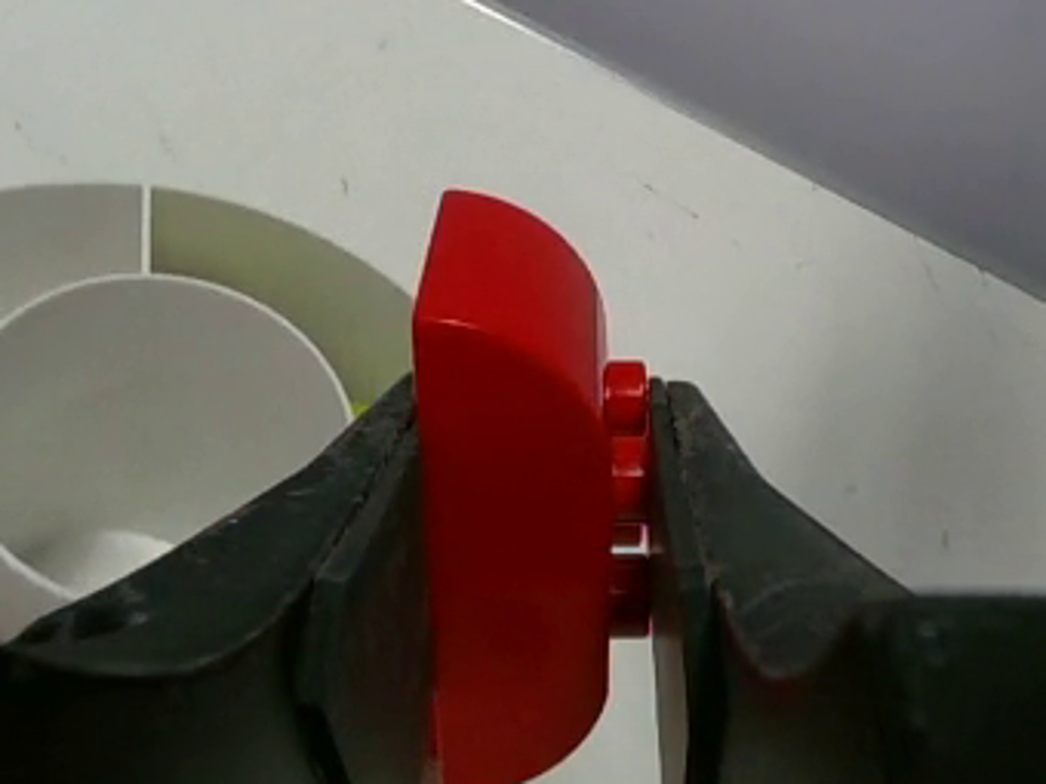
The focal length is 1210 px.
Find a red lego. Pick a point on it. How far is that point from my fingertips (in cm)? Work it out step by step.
Where the fingertips would meet: at (548, 406), depth ≈ 14.9 cm
Red lego: at (509, 505), depth ≈ 12.6 cm
Ahead = object depth - fingertip depth = 12.6 - 14.9 = -2.3 cm
Right of the fingertips ≈ -0.3 cm
Down from the fingertips ≈ 0.8 cm
Straight-line distance = sqrt(ahead^2 + right^2 + down^2) = sqrt((-2.3)^2 + (-0.3)^2 + 0.8^2) = 2.5 cm
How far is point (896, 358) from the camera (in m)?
0.457
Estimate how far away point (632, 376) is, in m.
0.134
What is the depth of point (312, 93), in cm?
42.3
